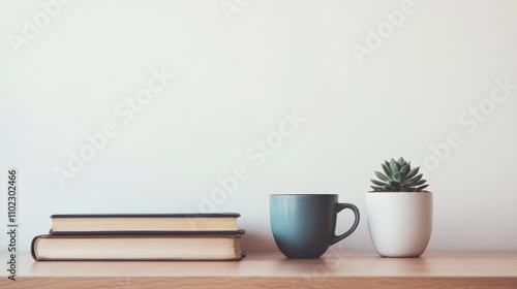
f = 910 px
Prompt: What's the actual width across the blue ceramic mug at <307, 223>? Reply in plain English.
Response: The breadth of the blue ceramic mug at <307, 223> is about 11.0 centimetres.

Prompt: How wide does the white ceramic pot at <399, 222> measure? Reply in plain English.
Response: The true width of the white ceramic pot at <399, 222> is 8.8 centimetres.

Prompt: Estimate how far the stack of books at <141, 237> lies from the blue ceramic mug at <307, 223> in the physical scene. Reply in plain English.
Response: Between the blue ceramic mug at <307, 223> and the stack of books at <141, 237>, the distance is 21.0 centimetres.

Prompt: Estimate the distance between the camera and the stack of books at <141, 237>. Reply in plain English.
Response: The depth at the stack of books at <141, 237> is 112.9 centimetres.

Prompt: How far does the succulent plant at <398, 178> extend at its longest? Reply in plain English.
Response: The length of the succulent plant at <398, 178> is about 7.2 centimetres.

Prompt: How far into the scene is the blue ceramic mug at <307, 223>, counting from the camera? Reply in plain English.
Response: The blue ceramic mug at <307, 223> is at a depth of 114.5 centimetres.

